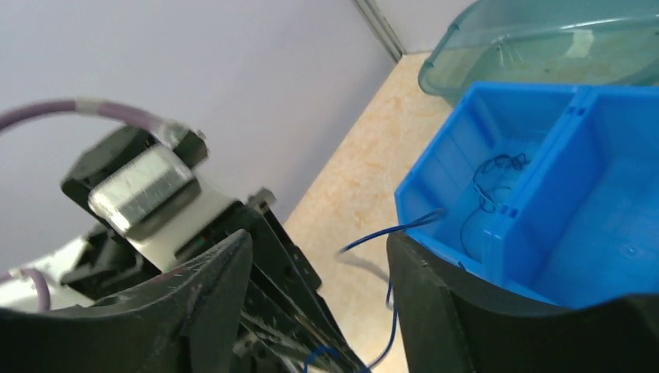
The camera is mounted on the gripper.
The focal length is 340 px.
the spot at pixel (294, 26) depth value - 75.1 centimetres
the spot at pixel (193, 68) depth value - 66.2 centimetres
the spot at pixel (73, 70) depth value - 56.2 centimetres
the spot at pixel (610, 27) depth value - 51.7 centimetres
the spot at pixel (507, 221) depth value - 34.0 centimetres
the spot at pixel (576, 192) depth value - 38.6 centimetres
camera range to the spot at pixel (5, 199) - 55.0 centimetres
